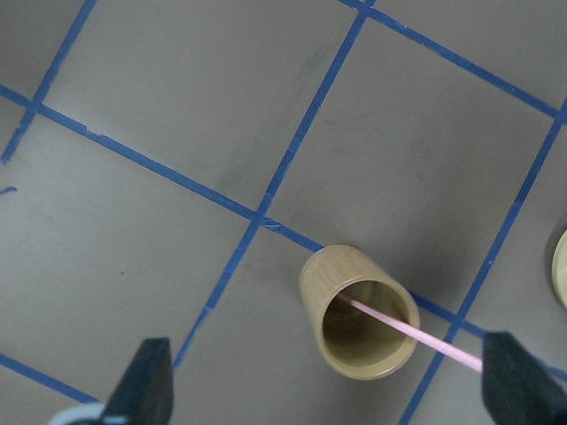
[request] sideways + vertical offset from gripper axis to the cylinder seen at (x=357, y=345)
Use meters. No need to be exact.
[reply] Right 0.05m, down 0.13m.
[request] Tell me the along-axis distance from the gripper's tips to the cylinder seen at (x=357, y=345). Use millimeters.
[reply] 277mm.
